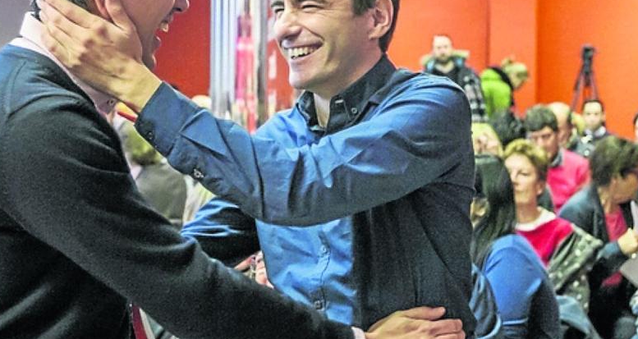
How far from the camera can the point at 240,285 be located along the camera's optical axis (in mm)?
1534

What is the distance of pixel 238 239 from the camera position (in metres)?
1.95

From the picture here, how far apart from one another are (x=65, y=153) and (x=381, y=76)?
0.60m

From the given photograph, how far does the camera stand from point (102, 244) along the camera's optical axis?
1433 millimetres

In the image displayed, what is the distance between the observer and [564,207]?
5285 millimetres

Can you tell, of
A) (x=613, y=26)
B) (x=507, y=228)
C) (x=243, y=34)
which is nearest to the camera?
(x=507, y=228)

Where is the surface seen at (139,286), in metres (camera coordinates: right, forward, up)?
(-0.21, 1.46, -0.14)

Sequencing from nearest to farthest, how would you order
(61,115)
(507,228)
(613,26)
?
(61,115) < (507,228) < (613,26)

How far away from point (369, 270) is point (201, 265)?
306 mm

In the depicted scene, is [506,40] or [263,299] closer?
[263,299]

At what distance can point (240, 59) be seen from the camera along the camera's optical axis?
529cm

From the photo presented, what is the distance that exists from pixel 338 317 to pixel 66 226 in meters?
0.46

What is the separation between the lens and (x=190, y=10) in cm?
1339

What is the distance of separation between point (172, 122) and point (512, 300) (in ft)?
5.63

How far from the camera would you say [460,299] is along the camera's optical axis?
69.5 inches

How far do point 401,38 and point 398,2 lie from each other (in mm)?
11219

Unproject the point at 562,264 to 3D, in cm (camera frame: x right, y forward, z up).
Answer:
(85, 435, -33)

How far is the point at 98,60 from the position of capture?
152cm

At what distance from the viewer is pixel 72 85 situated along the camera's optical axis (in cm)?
152

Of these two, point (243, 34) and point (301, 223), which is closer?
point (301, 223)

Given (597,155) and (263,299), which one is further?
(597,155)

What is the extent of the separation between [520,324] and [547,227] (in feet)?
4.39

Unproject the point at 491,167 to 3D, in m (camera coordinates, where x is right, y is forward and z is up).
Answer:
(0.47, 3.36, 0.00)
